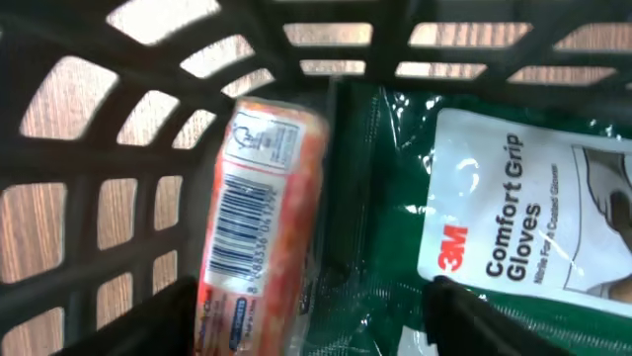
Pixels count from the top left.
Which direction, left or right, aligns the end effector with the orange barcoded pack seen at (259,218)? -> Relative to the end effector, the orange barcoded pack seen at (259,218) falls on the left.
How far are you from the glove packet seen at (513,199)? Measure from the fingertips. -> Straight-line range from the fingertips to the glove packet seen at (513,199): 3.8 in.
